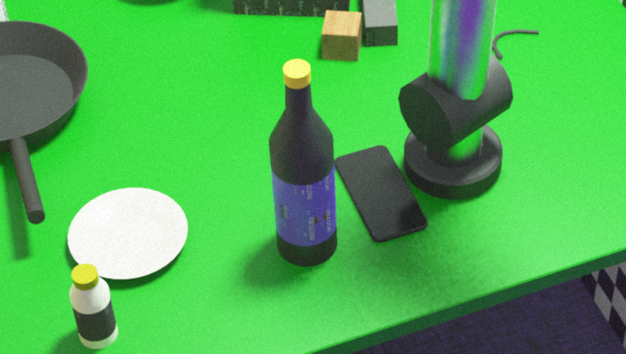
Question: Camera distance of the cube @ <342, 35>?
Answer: 6.8 ft

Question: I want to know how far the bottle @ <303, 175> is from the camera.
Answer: 5.7 ft

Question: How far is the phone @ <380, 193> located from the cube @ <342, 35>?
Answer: 0.9 ft

